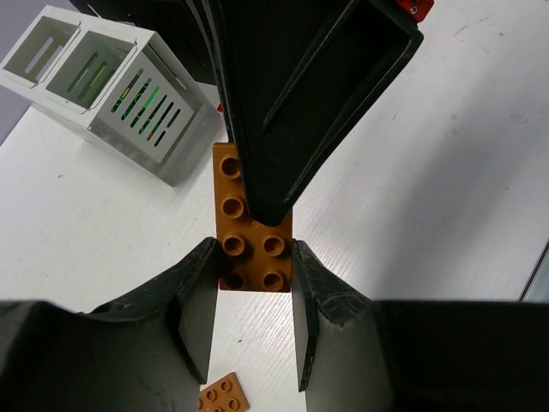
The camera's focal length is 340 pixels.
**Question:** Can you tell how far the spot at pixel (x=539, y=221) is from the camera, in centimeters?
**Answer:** The spot at pixel (x=539, y=221) sits about 26.8 centimeters away.

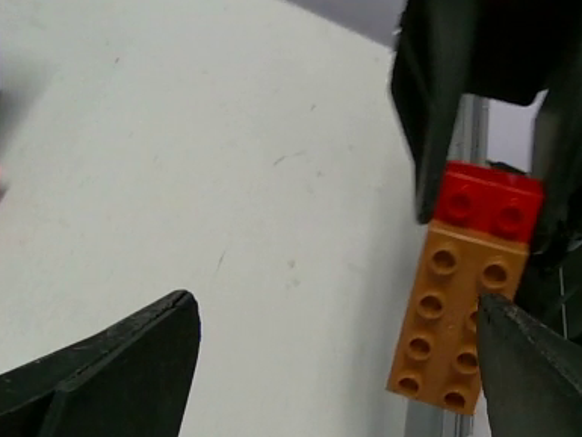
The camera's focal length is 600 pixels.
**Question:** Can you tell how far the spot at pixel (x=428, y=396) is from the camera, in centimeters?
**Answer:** The spot at pixel (x=428, y=396) sits about 19.7 centimeters away.

